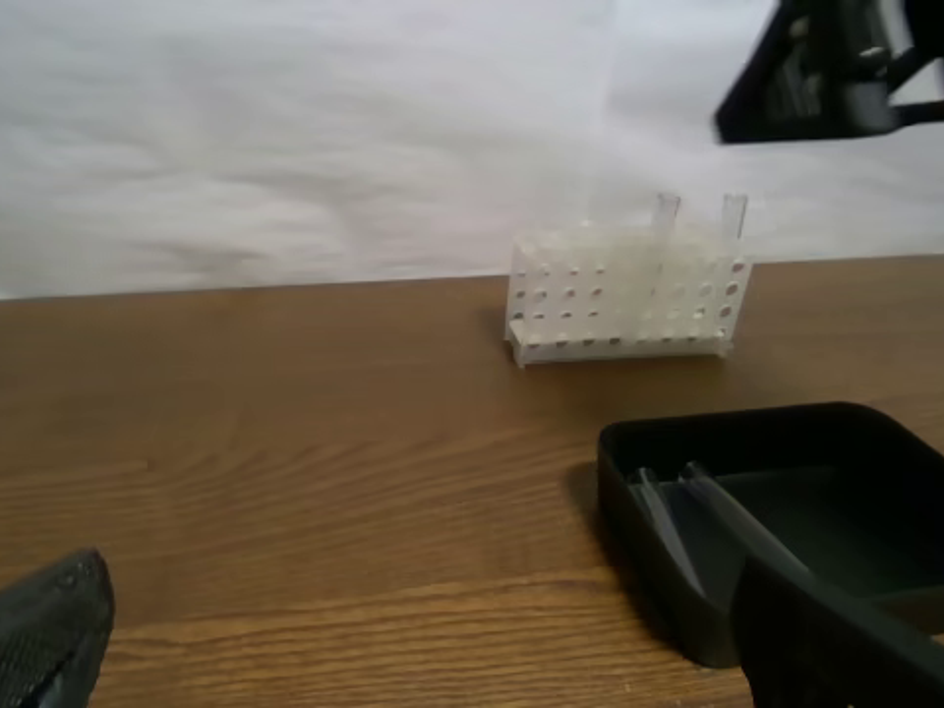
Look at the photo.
Are my fingertips within 90 cm of the rack located at (x=630, y=295)?
(A) Yes
(B) No
A
Are my fingertips within 16 cm of the tray located at (x=825, y=522)?
(A) Yes
(B) No
B
